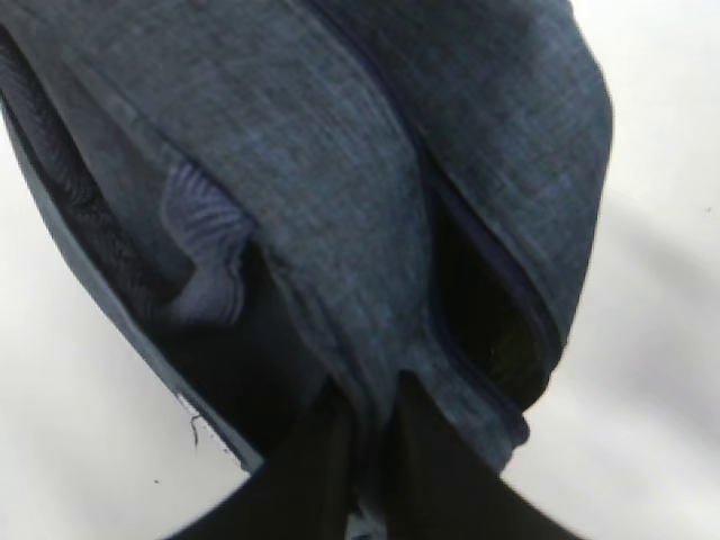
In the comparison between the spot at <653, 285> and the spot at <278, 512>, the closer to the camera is the spot at <278, 512>.
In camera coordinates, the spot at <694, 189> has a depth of 30.6 cm.
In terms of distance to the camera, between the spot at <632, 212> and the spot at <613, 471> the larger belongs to the spot at <632, 212>.
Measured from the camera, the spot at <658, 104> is 33.3 cm away.
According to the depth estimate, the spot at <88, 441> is 27.9 cm from the camera.
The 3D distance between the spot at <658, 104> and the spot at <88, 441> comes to 36.7 cm.
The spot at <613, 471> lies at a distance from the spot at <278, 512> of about 23.1 cm.
